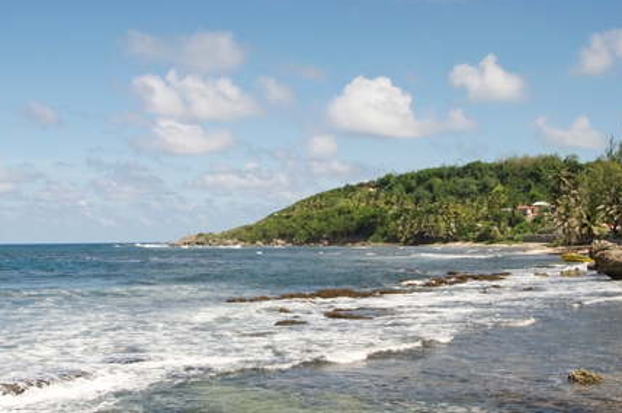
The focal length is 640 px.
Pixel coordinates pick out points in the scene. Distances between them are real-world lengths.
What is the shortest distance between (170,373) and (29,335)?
26.2 ft

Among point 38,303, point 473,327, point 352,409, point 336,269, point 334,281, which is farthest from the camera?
point 336,269

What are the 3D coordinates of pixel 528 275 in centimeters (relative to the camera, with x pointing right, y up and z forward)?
(1598, -511, 4658)

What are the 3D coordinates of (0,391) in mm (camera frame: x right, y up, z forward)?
(-5667, -3392, 11498)

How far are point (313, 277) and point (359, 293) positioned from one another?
663 inches

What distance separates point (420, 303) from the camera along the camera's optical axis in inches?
1111

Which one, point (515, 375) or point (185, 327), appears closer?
point (515, 375)

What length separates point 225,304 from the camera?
1134 inches

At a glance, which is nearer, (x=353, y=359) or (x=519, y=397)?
(x=519, y=397)

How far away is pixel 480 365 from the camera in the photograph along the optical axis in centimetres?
1373

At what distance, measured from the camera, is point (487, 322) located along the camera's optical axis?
21.2 metres

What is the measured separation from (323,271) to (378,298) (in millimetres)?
27868

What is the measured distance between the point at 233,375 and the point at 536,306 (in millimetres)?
17046

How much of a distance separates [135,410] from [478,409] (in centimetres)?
555

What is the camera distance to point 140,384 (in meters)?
12.2

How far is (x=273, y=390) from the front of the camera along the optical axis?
11.7 metres

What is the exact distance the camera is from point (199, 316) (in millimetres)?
24072

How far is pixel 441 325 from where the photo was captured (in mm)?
20548

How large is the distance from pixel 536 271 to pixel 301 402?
45130 mm

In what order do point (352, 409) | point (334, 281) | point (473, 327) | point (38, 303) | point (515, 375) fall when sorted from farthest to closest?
1. point (334, 281)
2. point (38, 303)
3. point (473, 327)
4. point (515, 375)
5. point (352, 409)

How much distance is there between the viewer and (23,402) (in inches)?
430

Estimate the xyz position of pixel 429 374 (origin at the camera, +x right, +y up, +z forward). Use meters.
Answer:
(2.43, -3.44, 12.88)

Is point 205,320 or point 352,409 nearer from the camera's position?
point 352,409
